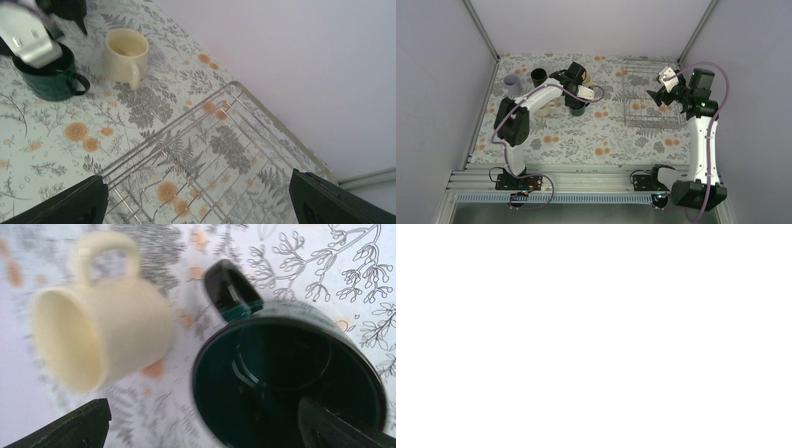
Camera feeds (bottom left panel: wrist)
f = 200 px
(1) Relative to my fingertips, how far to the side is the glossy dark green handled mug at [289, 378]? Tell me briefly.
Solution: That's 7.1 cm right.
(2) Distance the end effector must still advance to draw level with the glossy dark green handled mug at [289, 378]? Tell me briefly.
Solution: Estimated 6.3 cm.
